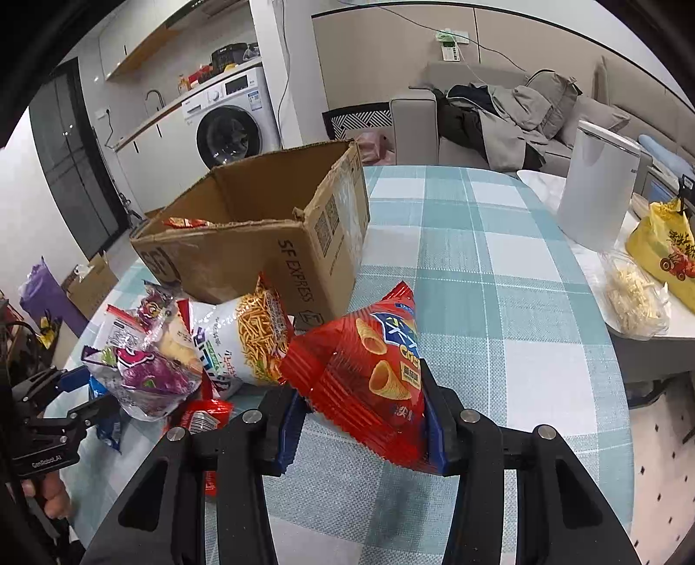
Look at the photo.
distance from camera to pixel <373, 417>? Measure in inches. Roughly 3 inches.
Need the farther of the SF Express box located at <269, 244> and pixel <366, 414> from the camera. The SF Express box located at <269, 244>.
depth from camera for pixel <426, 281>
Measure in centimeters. Roughly 24 centimeters.
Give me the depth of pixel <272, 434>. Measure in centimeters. Roughly 7 centimeters.
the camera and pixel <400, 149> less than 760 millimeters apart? No.
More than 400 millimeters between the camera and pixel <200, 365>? No.
